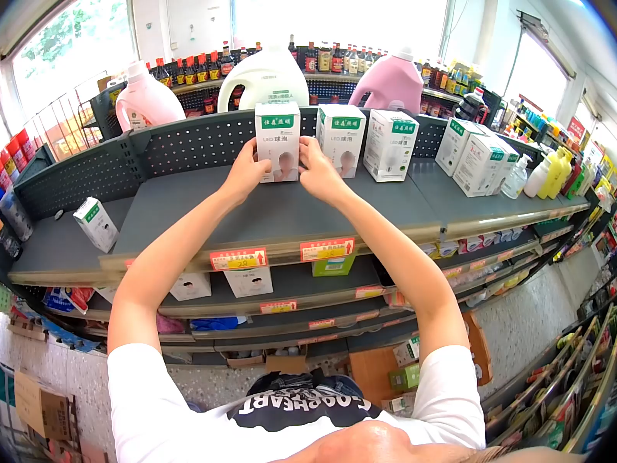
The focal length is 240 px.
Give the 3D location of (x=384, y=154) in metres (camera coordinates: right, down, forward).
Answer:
(0.165, -0.165, 0.475)

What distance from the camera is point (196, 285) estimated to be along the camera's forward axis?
1.702ft

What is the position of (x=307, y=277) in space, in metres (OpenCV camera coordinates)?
(-0.001, 0.126, 0.642)

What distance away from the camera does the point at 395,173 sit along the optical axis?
1.696ft

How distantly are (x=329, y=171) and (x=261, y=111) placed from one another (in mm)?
166

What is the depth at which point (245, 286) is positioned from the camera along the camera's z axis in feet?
1.775

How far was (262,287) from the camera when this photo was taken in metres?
0.553

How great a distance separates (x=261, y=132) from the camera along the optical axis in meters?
0.398

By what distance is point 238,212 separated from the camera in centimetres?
46.7

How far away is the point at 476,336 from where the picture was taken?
670 millimetres

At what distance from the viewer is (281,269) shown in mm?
615

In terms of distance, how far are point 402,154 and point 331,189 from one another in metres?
0.236

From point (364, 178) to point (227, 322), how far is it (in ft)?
2.112

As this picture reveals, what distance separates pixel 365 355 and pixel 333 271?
2.152 feet

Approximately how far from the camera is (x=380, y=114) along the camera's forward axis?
0.444 meters

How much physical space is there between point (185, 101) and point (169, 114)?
134.6 centimetres

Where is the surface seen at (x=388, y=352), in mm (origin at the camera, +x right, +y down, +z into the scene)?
(417, 614, 1050)
